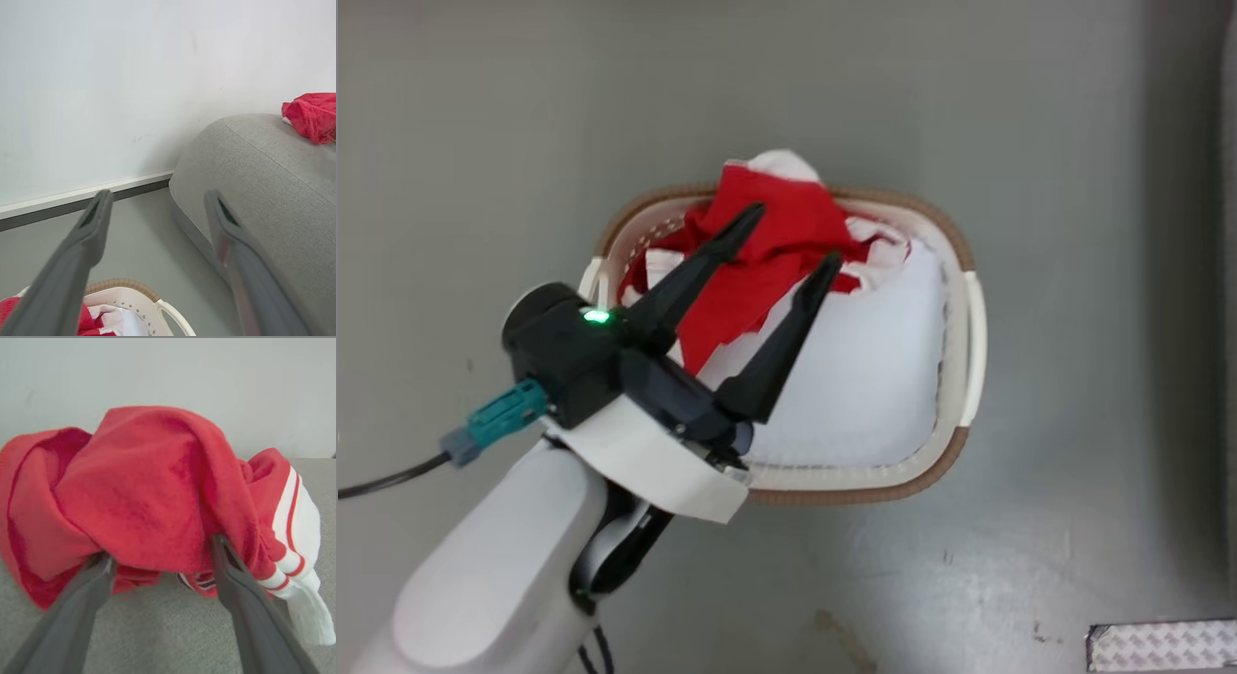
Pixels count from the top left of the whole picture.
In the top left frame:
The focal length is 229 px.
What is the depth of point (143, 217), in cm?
64.7
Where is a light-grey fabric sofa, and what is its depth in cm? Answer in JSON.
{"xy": [297, 224], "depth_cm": 36.9}
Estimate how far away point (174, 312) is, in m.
0.31
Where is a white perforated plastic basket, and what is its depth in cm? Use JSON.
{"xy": [145, 298], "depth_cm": 33.5}
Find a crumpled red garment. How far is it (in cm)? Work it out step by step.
Pixel: (320, 114)
Edge pixels: (320, 144), (327, 93)
Span in pixels = sqrt((327 - 320)^2 + (144 - 93)^2) = 51 px
True span ≈ 10.3 cm
Depth = focal length * true span / span in pixels = 229 * 10.3 / 51 = 46.2 cm
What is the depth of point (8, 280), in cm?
41.3
